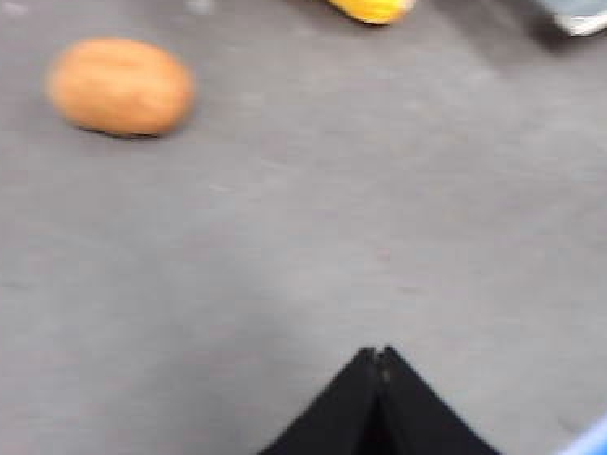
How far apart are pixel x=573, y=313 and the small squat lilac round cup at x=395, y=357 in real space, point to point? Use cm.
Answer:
can't see any small squat lilac round cup
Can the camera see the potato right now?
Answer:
yes
